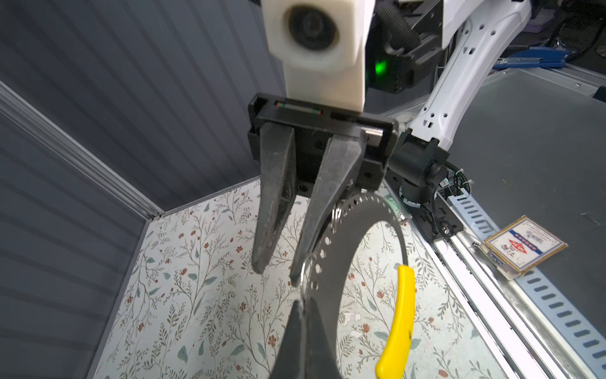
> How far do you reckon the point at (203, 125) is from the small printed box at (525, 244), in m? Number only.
0.72
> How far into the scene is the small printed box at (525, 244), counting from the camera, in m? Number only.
0.34
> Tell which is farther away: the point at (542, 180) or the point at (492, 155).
point at (492, 155)
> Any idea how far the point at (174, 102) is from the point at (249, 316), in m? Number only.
0.50
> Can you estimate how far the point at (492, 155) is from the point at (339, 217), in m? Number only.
0.54
